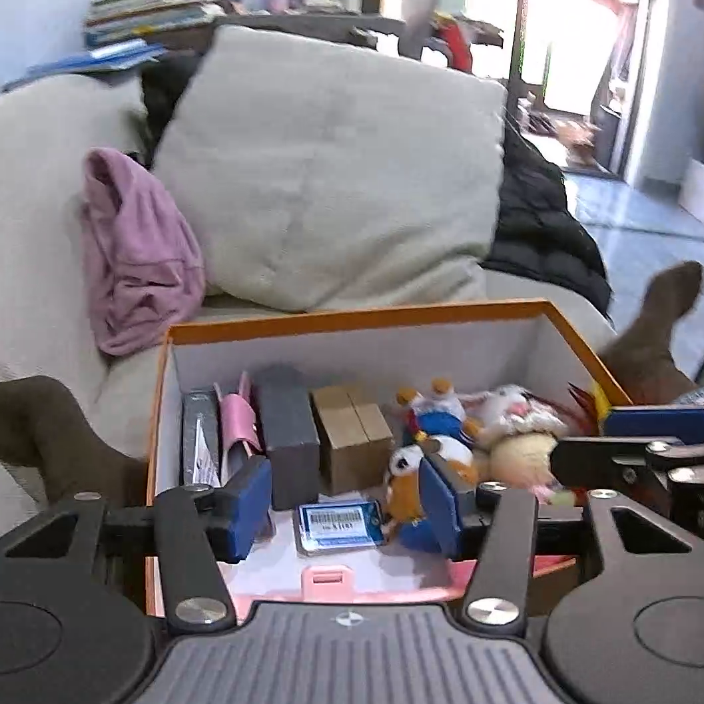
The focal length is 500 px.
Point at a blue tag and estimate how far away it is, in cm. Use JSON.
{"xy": [338, 523], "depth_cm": 31.3}
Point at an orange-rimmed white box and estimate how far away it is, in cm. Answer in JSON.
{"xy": [359, 319], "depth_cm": 32.8}
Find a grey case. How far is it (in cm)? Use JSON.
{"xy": [285, 436], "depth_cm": 29.2}
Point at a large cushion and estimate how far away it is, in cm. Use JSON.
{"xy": [332, 183], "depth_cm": 52.5}
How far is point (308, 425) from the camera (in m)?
0.300
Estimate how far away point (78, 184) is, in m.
0.483
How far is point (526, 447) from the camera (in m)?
0.289
